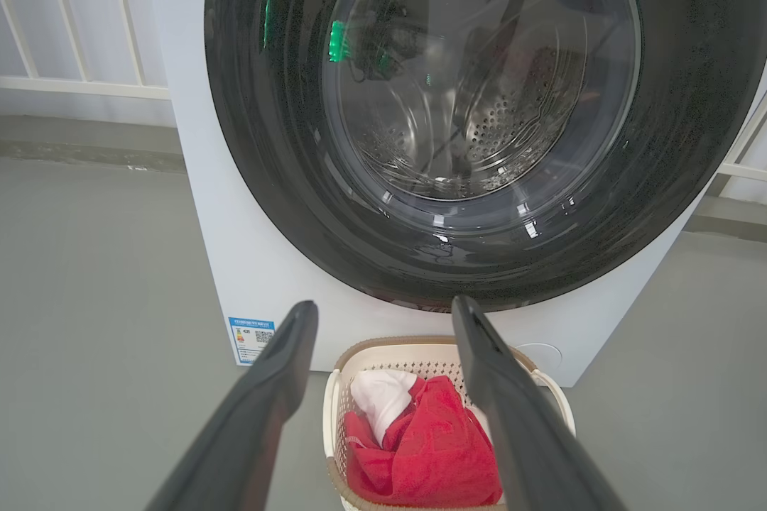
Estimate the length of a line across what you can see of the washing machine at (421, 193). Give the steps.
Actual size ~ 52.5 cm
Edge pixels: (193, 193), (700, 193)
Size in the image = 700 - 193 = 507 px
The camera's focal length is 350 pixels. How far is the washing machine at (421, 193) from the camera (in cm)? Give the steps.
Distance = focal length * actual size / size in the image = 350 * 52.5 / 507 = 36.2 cm
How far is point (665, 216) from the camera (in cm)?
34.6
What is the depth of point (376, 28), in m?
0.305
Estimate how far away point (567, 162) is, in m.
0.374
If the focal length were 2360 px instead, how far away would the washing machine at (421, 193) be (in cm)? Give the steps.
Distance = focal length * actual size / size in the image = 2360 * 52.5 / 507 = 244.4 cm
